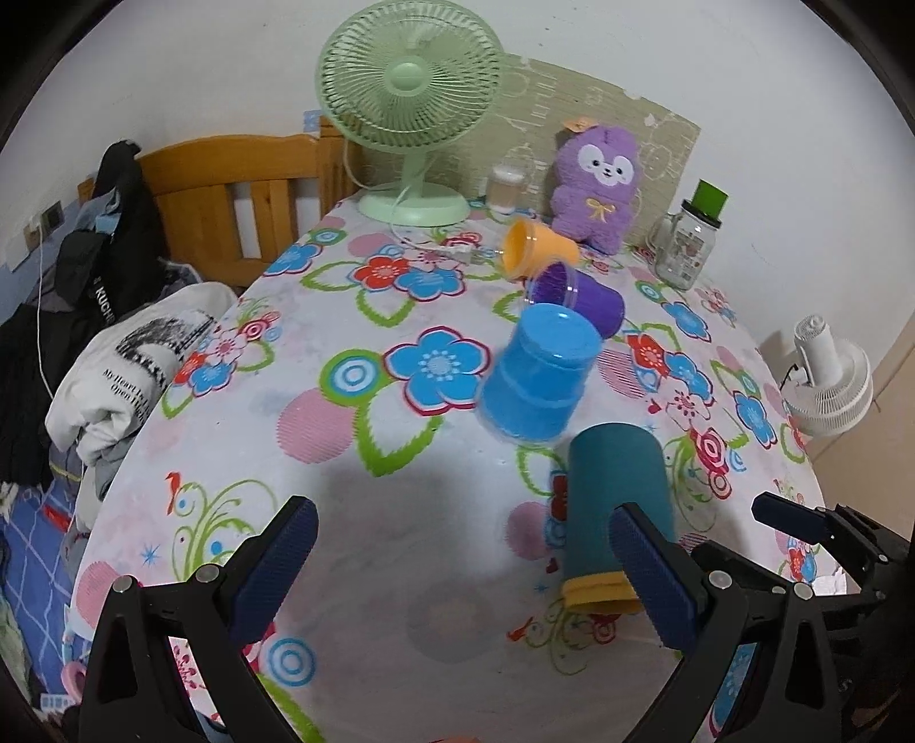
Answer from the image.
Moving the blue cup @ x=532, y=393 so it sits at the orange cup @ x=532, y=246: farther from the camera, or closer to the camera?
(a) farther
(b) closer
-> (a)
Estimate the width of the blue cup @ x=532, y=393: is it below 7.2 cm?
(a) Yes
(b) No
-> (a)
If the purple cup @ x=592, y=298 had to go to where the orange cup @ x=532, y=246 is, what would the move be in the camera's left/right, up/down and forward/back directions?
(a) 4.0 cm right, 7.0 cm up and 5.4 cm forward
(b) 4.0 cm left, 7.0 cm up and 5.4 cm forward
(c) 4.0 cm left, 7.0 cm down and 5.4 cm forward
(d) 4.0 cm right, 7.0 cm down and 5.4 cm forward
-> (b)
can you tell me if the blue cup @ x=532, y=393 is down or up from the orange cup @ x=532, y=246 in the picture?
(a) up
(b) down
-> (b)
